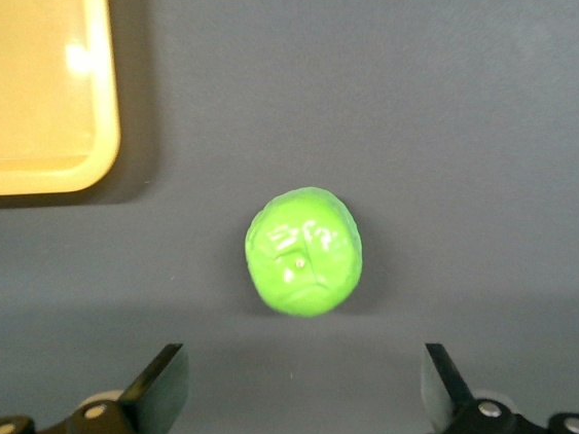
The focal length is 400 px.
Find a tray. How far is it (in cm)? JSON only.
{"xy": [53, 165], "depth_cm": 26.8}
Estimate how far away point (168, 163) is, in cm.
27.6
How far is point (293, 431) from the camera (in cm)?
29.5
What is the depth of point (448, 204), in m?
0.275
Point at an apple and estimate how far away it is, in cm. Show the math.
Pixel: (303, 250)
Edge pixels: (284, 194), (324, 313)
Span in pixels = √((324 − 284)² + (313 − 194)²) = 126 px
Actual span ≈ 7.1 cm
Distance = focal length × actual span ÷ span in pixels = 400 × 7.1 ÷ 126 = 22.5 cm
